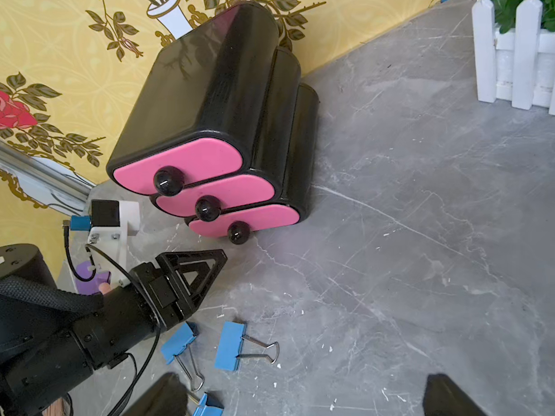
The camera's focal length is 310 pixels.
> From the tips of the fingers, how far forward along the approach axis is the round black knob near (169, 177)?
9.6 inches.
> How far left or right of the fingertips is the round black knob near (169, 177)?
5.5 inches to the left.
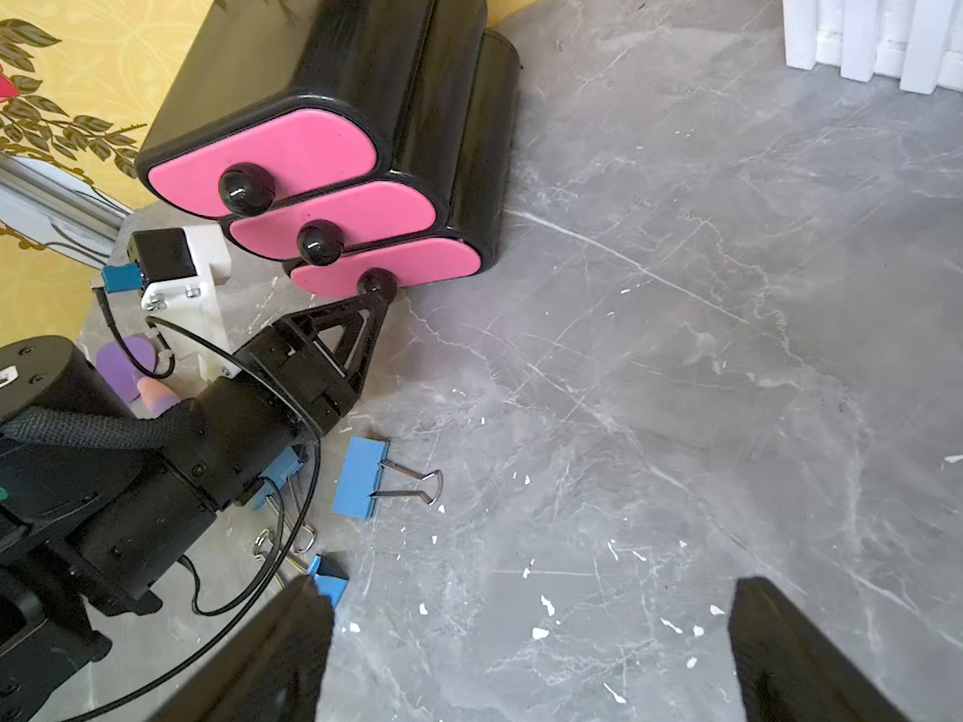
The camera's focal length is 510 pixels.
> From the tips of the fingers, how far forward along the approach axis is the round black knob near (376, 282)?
12.0 inches.
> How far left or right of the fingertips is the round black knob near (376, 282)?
4.6 inches to the left.
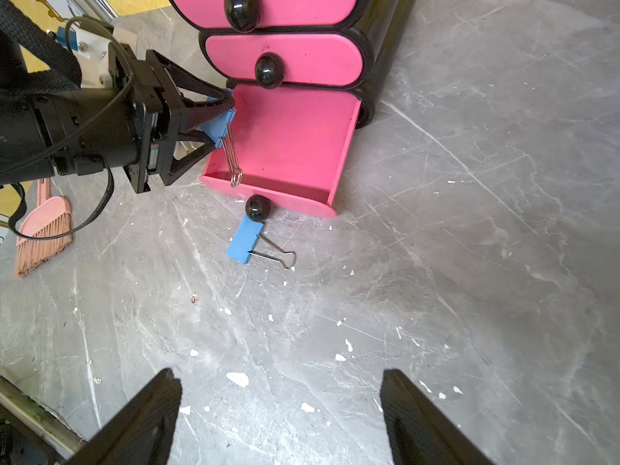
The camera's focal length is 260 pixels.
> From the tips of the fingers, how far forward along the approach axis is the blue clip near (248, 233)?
8.7 inches.
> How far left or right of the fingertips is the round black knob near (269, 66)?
0.3 inches to the left.
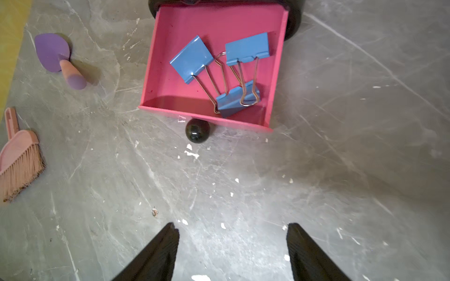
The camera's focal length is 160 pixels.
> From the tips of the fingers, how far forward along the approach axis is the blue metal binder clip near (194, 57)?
6.8 inches.
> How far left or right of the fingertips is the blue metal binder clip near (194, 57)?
1.9 inches to the left.
